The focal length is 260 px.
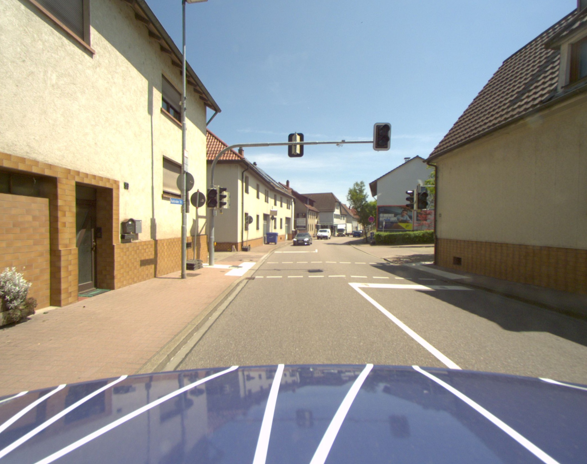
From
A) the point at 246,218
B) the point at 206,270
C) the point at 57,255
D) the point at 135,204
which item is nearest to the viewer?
the point at 57,255

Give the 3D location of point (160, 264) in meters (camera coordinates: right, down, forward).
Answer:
(-4.09, 0.98, 7.84)

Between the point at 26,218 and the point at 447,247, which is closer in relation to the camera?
the point at 26,218

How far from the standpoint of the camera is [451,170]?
35.0 feet

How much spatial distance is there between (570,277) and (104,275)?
10.8 m

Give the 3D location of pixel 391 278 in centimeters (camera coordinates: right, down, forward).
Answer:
(333, 158, 913)

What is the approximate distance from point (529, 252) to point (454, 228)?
3104 millimetres

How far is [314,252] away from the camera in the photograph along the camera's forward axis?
18381 mm

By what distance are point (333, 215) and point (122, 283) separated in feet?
224

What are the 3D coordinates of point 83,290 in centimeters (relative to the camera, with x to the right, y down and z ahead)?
(-483, 132, 576)

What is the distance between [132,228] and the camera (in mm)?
6427

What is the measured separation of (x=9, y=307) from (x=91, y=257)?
2384 millimetres

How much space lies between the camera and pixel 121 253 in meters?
6.14

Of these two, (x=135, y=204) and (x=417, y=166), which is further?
(x=417, y=166)

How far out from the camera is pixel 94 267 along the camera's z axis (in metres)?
5.81

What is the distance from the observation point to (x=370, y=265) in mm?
12370

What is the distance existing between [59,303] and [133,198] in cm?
300

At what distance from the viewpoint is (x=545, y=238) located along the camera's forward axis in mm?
6993

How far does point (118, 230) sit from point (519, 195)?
35.3 feet

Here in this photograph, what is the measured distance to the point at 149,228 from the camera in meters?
7.34

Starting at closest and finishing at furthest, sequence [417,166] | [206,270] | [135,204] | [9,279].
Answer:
1. [9,279]
2. [135,204]
3. [206,270]
4. [417,166]

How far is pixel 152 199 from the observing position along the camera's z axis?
7.44m

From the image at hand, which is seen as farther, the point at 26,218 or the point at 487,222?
the point at 487,222
